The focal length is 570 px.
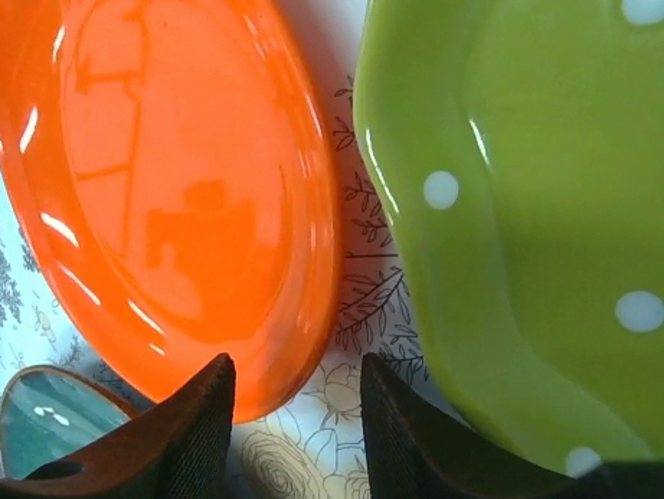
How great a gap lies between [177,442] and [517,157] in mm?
73

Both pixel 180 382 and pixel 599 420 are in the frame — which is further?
pixel 180 382

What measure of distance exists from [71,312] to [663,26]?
195 mm

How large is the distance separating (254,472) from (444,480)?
0.490 ft

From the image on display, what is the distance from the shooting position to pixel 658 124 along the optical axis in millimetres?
88

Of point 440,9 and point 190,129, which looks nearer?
point 440,9

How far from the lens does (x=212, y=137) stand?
0.150 metres

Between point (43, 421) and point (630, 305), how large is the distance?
10.15 inches

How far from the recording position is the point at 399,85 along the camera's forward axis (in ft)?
0.325

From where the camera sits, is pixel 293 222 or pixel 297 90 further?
pixel 293 222

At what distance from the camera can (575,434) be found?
10.4 centimetres

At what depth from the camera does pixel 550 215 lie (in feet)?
0.327

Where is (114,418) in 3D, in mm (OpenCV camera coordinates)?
(-85, 66, 213)

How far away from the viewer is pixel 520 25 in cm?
9.3

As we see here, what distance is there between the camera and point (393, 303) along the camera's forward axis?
0.139 m

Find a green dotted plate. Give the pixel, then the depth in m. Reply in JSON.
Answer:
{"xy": [562, 202], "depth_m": 0.098}

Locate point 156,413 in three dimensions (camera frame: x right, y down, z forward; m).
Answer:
(-0.032, 0.029, 0.098)

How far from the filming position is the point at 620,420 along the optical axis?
10.3 cm
